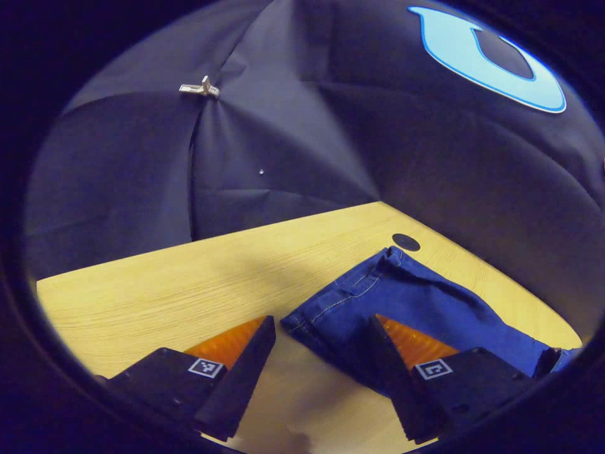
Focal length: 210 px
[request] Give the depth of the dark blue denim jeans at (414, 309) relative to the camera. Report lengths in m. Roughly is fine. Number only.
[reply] 0.16
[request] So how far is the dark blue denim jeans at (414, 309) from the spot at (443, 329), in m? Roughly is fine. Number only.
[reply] 0.04
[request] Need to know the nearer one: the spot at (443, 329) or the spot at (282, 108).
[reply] spot at (443, 329)
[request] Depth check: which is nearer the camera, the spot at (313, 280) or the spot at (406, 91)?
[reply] spot at (313, 280)
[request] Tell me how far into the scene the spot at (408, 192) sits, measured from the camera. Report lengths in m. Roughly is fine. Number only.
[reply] 0.37
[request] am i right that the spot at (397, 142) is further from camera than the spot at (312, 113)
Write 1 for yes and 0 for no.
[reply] 0
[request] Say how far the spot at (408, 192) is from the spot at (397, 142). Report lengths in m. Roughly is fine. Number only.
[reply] 0.12
